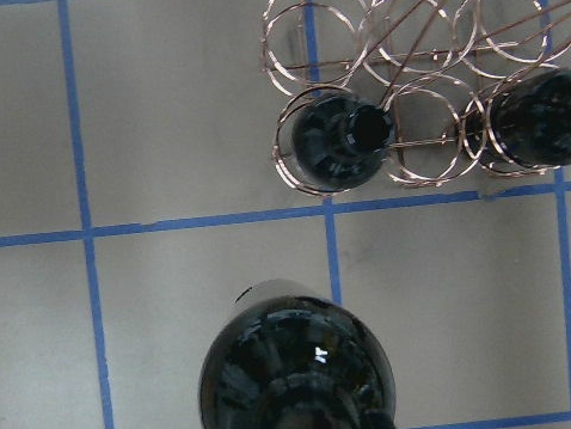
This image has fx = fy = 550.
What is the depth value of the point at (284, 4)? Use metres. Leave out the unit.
0.553
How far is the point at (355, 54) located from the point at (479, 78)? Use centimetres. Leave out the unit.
12.5
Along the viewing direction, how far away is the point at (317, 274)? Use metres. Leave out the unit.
0.557
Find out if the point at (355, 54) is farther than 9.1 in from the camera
Yes.
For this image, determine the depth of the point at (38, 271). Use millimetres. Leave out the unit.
547
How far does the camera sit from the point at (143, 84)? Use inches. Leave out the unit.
21.6
